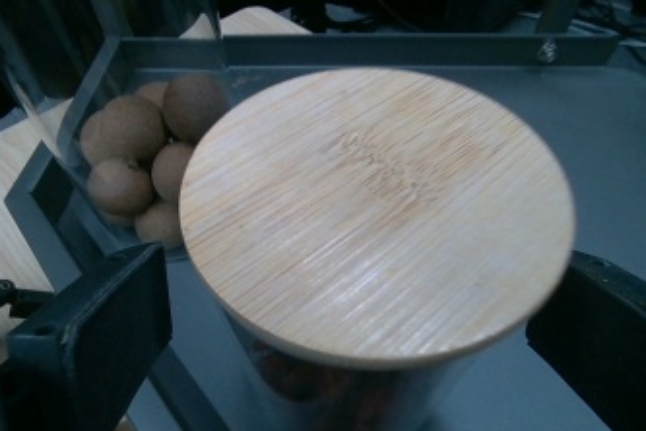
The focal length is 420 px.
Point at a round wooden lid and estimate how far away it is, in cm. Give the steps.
Position in the image: (379, 216)
Opposite edges: (181, 218), (573, 218)
Span in pixels = 573 − 181 = 392 px
True span ≈ 6.4 cm
Depth = focal length × true span / span in pixels = 420 × 6.4 / 392 = 6.9 cm
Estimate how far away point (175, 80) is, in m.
0.119
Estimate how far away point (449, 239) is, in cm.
6.6
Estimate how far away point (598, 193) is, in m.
0.182
